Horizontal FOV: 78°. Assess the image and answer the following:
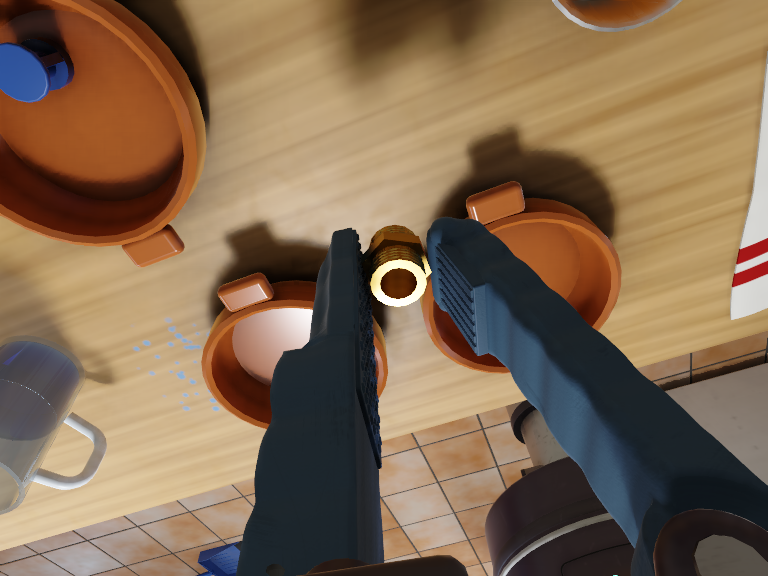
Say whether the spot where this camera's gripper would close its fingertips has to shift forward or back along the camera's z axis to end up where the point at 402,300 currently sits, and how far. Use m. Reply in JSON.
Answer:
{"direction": "back", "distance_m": 0.022}

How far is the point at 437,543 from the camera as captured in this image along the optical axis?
2.300 metres

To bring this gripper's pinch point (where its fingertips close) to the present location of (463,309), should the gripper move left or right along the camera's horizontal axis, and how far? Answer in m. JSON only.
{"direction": "right", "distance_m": 0.036}

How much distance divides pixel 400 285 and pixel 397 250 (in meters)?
0.017

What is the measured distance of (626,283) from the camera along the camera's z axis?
32.6 cm

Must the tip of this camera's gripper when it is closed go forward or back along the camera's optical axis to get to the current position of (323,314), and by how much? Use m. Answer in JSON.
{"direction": "back", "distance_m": 0.045}

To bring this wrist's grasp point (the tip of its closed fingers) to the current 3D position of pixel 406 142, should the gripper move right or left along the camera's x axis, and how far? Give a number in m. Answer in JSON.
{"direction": "right", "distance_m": 0.020}

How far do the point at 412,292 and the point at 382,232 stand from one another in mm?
29

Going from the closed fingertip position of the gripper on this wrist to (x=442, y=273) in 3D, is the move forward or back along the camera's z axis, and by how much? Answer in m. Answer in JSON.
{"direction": "back", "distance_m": 0.023}

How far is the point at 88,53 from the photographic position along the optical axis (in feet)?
0.733

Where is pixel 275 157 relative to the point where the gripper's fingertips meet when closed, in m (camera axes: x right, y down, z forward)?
(-0.052, -0.061, 0.059)

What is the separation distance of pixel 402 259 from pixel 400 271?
2.5 centimetres

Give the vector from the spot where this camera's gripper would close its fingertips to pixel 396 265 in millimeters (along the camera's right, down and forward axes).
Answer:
(13, 3, -31)

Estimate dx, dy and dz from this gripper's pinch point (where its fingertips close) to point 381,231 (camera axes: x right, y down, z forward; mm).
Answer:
(7, -12, -10)

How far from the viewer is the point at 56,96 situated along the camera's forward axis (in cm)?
23.3

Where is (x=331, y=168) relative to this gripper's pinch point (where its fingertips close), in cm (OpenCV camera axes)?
(-2.2, -5.7, 6.5)

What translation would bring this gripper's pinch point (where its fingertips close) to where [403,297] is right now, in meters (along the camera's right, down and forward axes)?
(0.016, 0.014, -0.022)

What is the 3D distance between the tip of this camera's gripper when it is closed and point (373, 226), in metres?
0.091

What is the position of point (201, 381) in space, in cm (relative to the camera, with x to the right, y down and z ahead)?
(-13.6, 7.0, 35.5)

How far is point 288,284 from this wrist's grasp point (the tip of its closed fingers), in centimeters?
10.1
